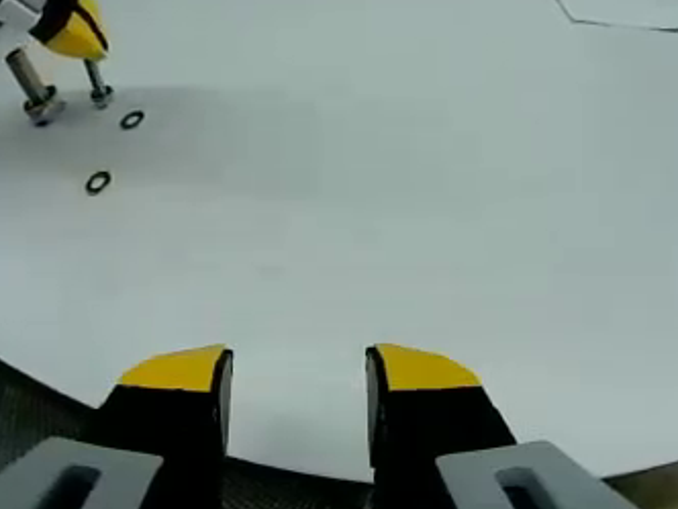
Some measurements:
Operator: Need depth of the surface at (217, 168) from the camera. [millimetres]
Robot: Approx. 237 millimetres.
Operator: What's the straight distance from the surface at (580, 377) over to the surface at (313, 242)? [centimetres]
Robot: Approx. 13.6 centimetres.
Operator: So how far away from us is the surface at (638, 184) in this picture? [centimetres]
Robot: Approx. 19.4 centimetres.
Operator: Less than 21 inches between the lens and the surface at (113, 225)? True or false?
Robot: True.
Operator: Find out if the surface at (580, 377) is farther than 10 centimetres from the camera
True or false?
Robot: True.
